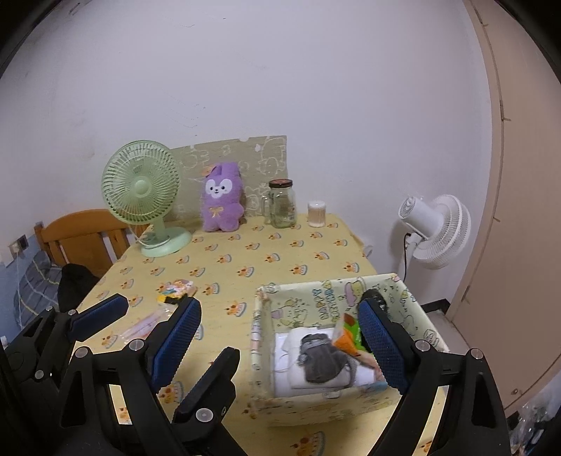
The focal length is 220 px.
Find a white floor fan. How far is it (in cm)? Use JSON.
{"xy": [441, 223], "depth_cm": 58.9}
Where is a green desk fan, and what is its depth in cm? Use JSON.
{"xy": [141, 176], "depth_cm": 41.4}
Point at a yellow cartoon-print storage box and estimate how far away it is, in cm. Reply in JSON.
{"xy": [283, 307], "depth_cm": 27.5}
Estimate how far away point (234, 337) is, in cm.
30.9
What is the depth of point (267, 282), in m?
0.43
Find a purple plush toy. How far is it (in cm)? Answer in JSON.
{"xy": [223, 209], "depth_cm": 63.2}
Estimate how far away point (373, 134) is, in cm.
64.2
